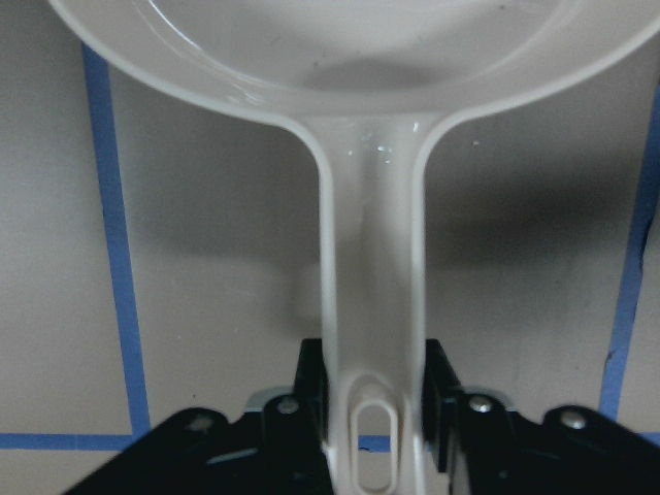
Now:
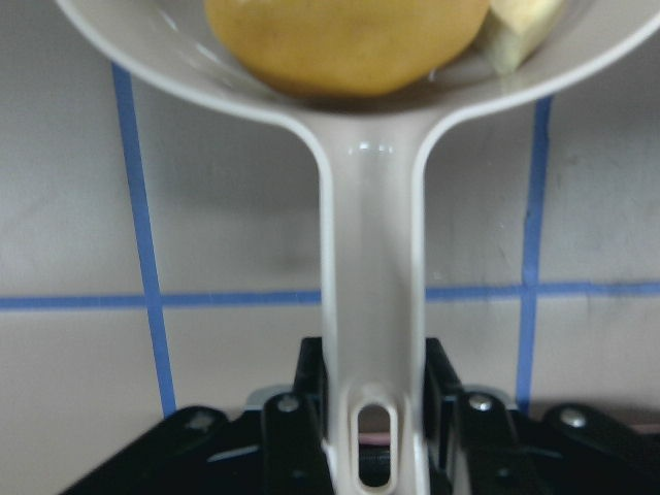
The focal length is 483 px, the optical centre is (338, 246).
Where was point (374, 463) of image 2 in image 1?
moved
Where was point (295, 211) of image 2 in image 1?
[310, 278]
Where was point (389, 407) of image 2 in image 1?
moved
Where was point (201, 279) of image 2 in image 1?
[194, 354]
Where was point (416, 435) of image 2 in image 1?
moved
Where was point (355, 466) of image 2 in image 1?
moved
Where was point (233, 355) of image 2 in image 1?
hidden
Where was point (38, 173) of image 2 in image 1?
out of view
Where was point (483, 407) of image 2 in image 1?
on the gripper
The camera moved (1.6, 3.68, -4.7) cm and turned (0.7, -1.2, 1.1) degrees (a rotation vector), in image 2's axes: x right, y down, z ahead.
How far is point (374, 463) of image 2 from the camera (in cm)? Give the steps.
In image 1: it moved, so can't triangulate
Depth by eye ~ 15.6 cm
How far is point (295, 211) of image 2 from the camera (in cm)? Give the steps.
In image 1: (310, 278)
Lens distortion: small
With the camera's turn undone = (310, 278) rotated by (-0.7, 1.2, -1.1) degrees = (321, 284)
Parallax in y = 284 - 211 = 73 px
Pixels from centre = 284 - 246 = 38 px
Depth = (focal length * move down - pixels from centre * move ahead) / parallax = (483 * 3.68 - 38 * (-4.7)) / 73 = (1777.44 - (-178.6)) / 73 = 1956.04 / 73 = 26.8 cm
